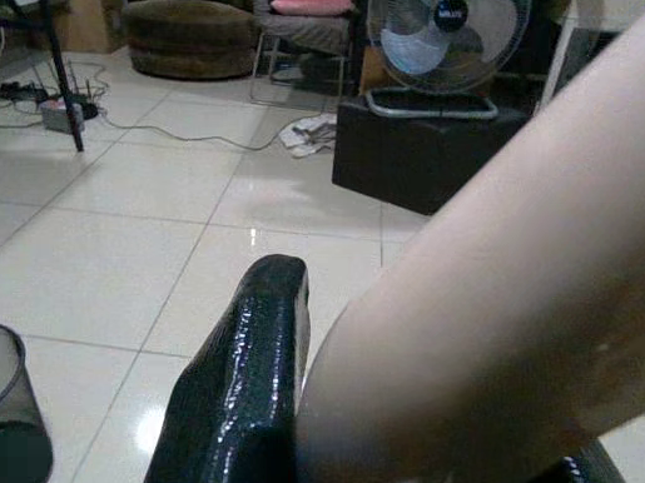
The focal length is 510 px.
**Question:** What distance is the point at (475, 340) from the camera at?
**Answer:** 7.4 cm.

**Question:** What's the depth of the point at (555, 263) in this frame?
**Answer:** 6.7 cm.

**Question:** How far is the point at (626, 228) away from the point at (555, 263)?
**Answer:** 0.9 cm.

